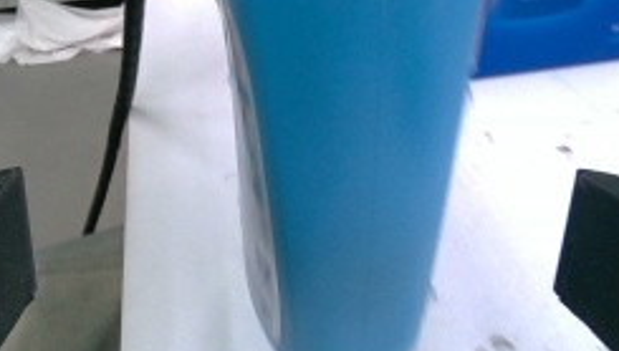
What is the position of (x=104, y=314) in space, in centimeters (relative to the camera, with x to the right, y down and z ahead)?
(-15.0, 10.2, 39.1)

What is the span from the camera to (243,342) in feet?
0.792

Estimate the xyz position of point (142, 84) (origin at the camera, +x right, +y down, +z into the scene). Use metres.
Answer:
(-0.122, -0.067, 0.389)

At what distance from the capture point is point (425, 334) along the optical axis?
0.810ft

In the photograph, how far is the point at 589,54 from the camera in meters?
0.397

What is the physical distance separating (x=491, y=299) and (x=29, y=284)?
0.716ft

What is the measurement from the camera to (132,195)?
1.006 feet

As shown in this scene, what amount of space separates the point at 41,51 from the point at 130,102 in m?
1.404

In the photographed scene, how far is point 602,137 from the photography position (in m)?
0.346

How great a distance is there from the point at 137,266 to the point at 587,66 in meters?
0.331

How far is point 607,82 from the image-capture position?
389mm

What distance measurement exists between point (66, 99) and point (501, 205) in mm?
1383

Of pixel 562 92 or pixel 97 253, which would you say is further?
pixel 97 253

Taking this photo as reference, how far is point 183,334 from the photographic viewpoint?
243 mm

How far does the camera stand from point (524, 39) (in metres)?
0.376

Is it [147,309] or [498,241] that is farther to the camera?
[498,241]

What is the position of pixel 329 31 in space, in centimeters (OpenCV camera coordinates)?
(0.3, -2.5, 9.5)

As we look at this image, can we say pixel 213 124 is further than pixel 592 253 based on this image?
Yes

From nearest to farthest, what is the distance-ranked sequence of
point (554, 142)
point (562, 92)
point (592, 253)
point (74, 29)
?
point (592, 253), point (554, 142), point (562, 92), point (74, 29)

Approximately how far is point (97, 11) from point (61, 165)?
2.012 ft

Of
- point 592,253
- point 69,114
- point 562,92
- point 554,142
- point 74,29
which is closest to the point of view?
point 592,253

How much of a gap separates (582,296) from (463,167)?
23.3cm

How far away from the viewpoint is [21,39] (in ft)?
4.995
